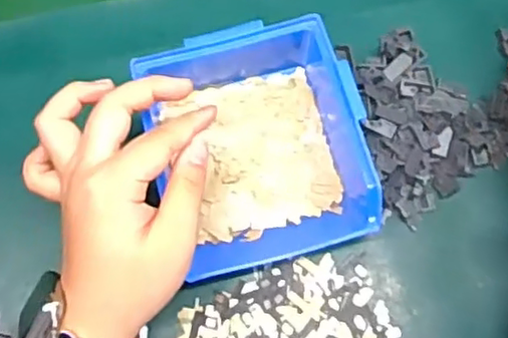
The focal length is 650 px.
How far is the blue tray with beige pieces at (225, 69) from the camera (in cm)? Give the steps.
Opposite edges: (231, 27), (293, 257)
Physical span ≈ 14.7 cm
Span in pixels = √((293 - 231)² + (257 - 27)²) = 238 px
Distance = focal length × physical span / span in pixels = 650 × 14.7 / 238 = 40.1 cm
